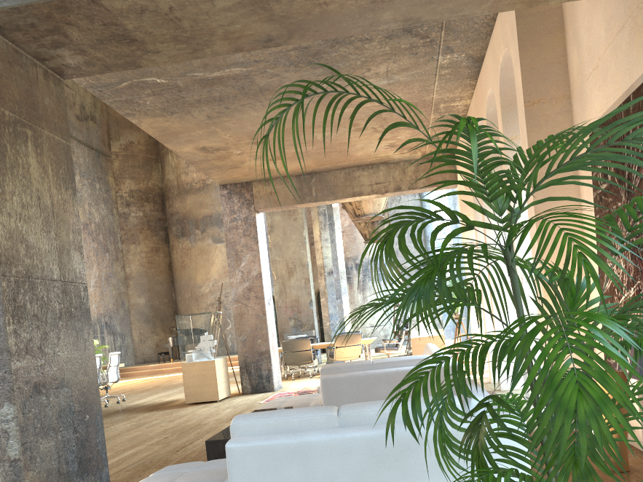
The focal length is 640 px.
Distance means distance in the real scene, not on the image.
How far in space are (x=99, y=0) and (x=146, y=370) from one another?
20.4 metres

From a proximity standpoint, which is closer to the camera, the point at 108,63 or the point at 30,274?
the point at 30,274

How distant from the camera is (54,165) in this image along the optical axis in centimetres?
501

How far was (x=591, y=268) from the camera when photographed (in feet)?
5.08

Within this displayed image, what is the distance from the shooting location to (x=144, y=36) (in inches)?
189

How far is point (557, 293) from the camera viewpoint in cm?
186

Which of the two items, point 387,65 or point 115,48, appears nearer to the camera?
point 115,48

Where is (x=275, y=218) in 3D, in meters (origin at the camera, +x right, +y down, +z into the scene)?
(-1.33, -0.62, 18.96)

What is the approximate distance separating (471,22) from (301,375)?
9.11 m

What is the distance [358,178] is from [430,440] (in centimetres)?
920

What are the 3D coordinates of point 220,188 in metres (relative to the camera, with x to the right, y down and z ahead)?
(-1.84, -0.92, 12.00)

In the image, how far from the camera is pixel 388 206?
1807 centimetres

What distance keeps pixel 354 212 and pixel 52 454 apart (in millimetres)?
12423

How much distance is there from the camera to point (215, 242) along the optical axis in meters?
25.8

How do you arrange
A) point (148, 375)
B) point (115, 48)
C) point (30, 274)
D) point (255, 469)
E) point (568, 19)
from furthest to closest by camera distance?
point (148, 375)
point (568, 19)
point (115, 48)
point (30, 274)
point (255, 469)

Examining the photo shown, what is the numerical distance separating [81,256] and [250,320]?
261 inches

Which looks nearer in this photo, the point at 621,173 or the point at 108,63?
the point at 621,173

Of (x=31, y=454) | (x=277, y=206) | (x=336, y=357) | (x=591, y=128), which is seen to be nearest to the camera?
(x=591, y=128)

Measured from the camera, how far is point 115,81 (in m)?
7.04

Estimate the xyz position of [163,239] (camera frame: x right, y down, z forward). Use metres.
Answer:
(-6.70, -0.01, 27.70)

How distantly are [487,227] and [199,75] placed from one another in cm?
572

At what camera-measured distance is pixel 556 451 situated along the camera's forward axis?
1.56 meters

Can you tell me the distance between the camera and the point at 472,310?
36.8ft
